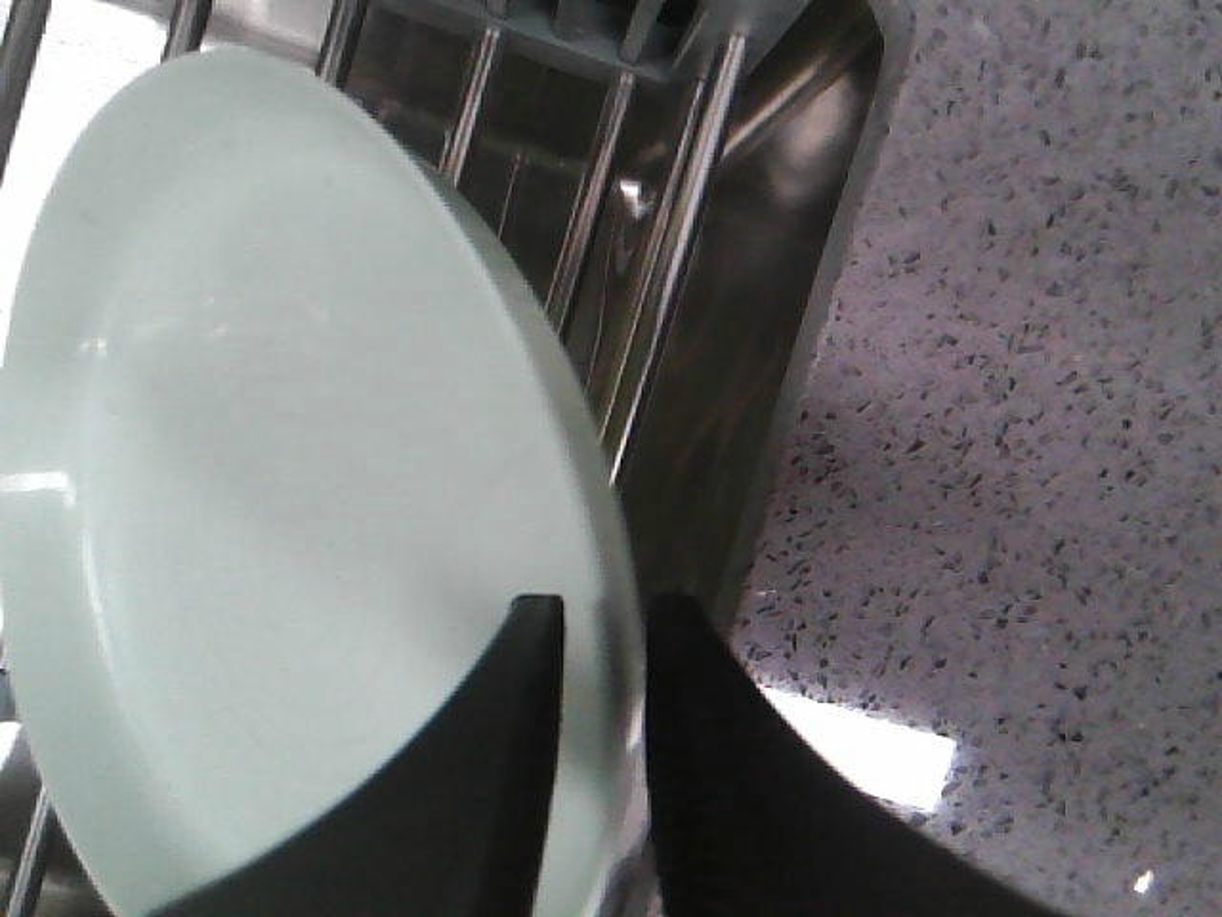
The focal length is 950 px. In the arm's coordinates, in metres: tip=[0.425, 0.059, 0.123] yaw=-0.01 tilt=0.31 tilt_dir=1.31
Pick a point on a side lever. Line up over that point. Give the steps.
Side lever: at (440, 839)
Going straight down, the gripper lands at: (611, 666)
Error right in the picture: about -0.017 m
Error up in the picture: about 0.005 m, ignoring height (the point only appears below the landing spot because of the viewpoint)
Picture right, in the arm's axes = (cos(yaw), sin(yaw)) = (cos(-0.01), sin(-0.01)) = (1.000, -0.010)
Picture up, in the arm's axes = (-sin(yaw), cos(yaw)) = (0.010, 1.000)
Move = error right * picture right + error up * picture up = -0.017 * (1.000, -0.010) + 0.005 * (0.010, 1.000) = (-0.017, 0.005) m
New position = tip + move = (0.425, 0.059) + (-0.017, 0.005) = (0.408, 0.064) m
Distance to move = sqrt((-0.017)^2 + 0.005^2) = 0.018 m
Lined up already (within 0.02 m)? 0.018 < 0.02, so yes
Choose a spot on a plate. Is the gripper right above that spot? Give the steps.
Plate: at (298, 449)
Going straight down, the gripper lands at: (611, 666)
Error right in the picture: about -0.048 m
Error up in the picture: about 0.023 m
Picture right, in the arm's axes = (cos(yaw), sin(yaw)) = (cos(-0.01), sin(-0.01)) = (1.000, -0.010)
Picture up, in the arm's axes = (-sin(yaw), cos(yaw)) = (0.010, 1.000)
Move = error right * picture right + error up * picture up = -0.048 * (1.000, -0.010) + 0.023 * (0.010, 1.000) = (-0.048, 0.023) m
New position = tip + move = (0.425, 0.059) + (-0.048, 0.023) = (0.377, 0.082) m
Distance to move = sqrt((-0.048)^2 + 0.023^2) = 0.053 m
Lined up (within 0.02 m)? 0.053 >= 0.02, so no
